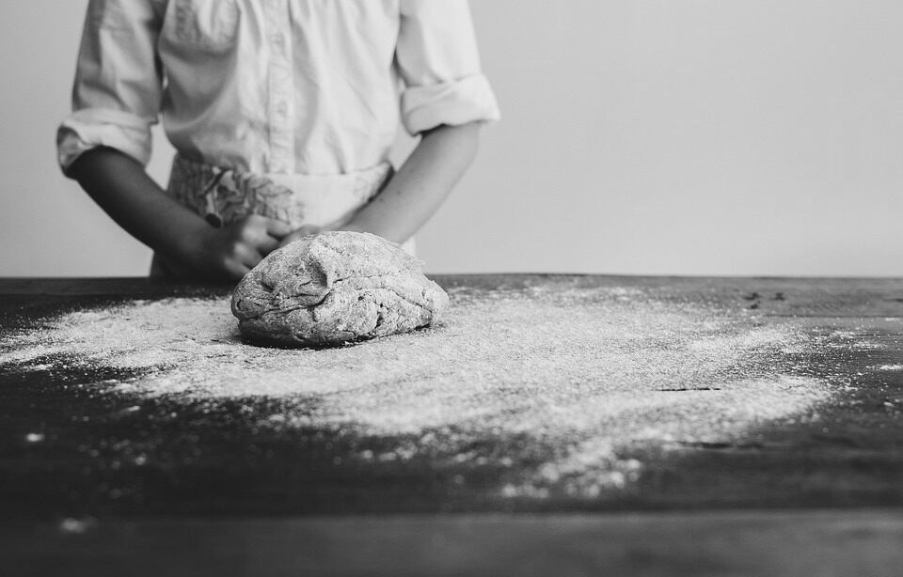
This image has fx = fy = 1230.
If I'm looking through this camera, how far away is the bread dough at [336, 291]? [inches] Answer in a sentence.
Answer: From where the picture was taken, the bread dough at [336, 291] is about 48.8 inches away.
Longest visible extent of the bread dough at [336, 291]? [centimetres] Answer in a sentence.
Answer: The true length of the bread dough at [336, 291], not its pixel size, is 21.0 centimetres.
